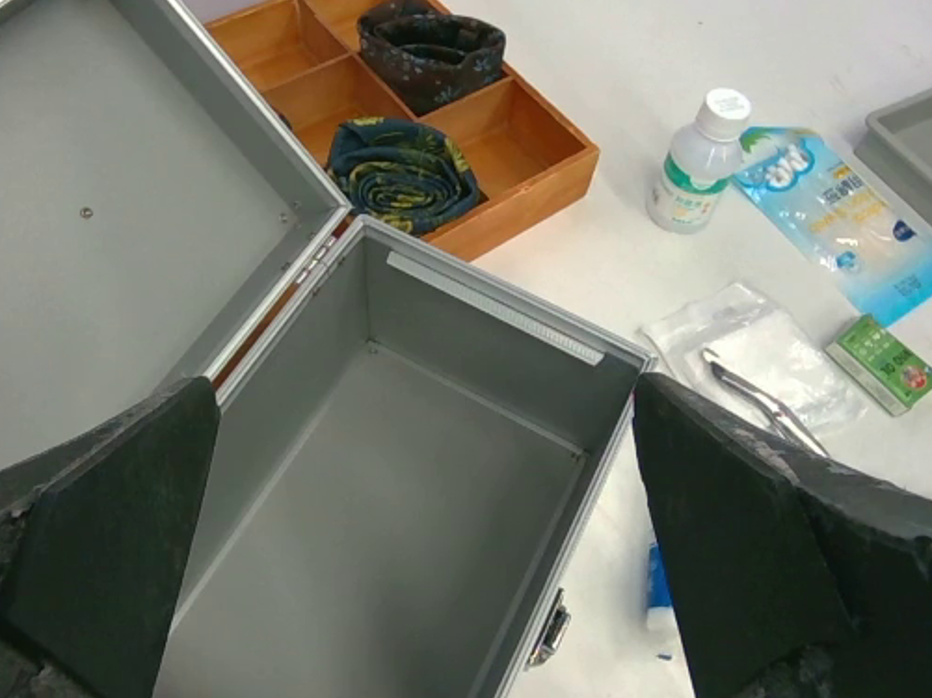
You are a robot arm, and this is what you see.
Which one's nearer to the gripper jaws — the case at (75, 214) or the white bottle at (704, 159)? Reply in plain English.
Should be the case.
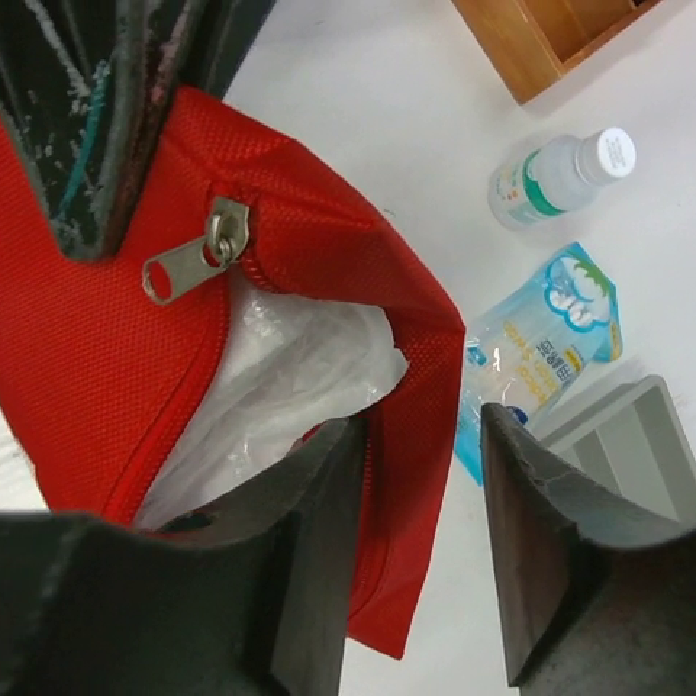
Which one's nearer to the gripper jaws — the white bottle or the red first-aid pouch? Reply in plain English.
Should be the red first-aid pouch.
